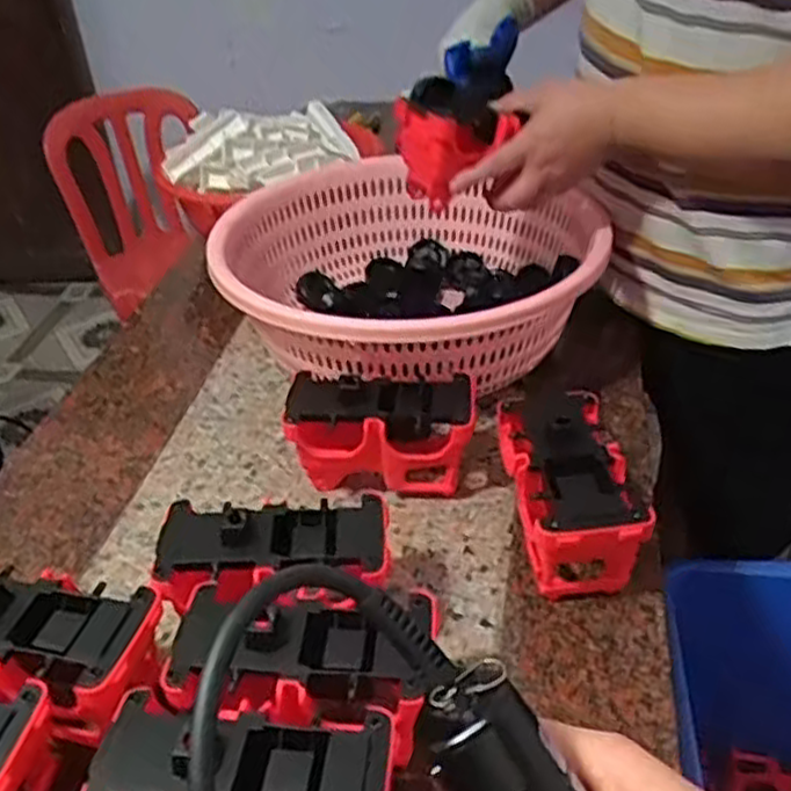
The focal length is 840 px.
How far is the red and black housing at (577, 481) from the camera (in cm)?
63.4
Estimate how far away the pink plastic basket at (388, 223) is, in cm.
85.7
